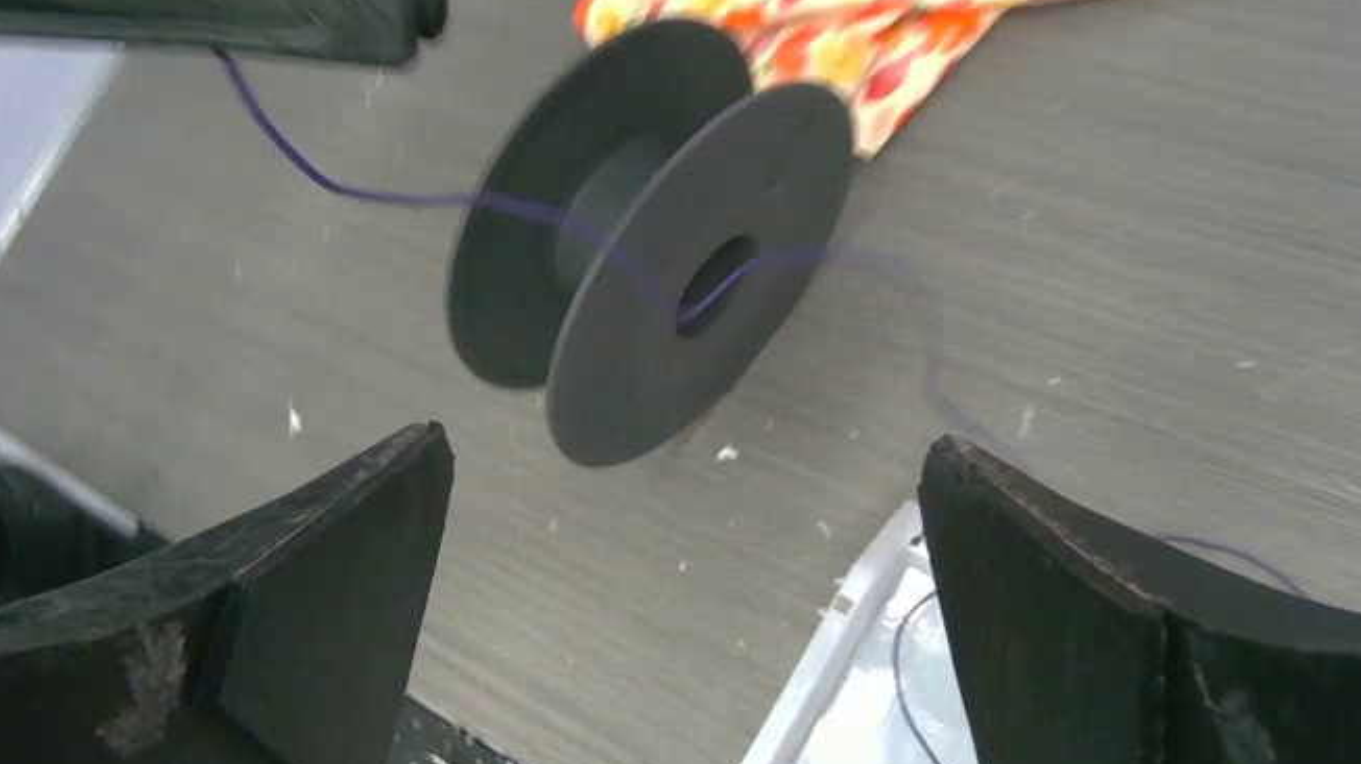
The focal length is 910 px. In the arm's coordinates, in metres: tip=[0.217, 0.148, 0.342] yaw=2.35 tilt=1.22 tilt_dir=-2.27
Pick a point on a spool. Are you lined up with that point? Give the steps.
Spool: at (694, 168)
Spot straight below the gripper: (846, 571)
Error right in the image ≈ -0.033 m
Error up in the image ≈ 0.131 m
Image right, in the arm's axes = (cos(yaw), sin(yaw)) = (cos(2.35), sin(2.35)) = (-0.703, 0.711)
Image up, in the arm's axes = (-sin(yaw), cos(yaw)) = (-0.711, -0.703)
Move = error right × image right + error up × image up = -0.033 × (-0.703, 0.711) + 0.131 × (-0.711, -0.703) = (-0.070, -0.116) m
Goal = tip + move = (0.217, 0.148) + (-0.070, -0.116) = (0.147, 0.032) m
Length of the move = √((-0.070)² + (-0.116)²) = 0.135 m
Lined up (within 0.02 m)? 0.135 ≥ 0.02, so no
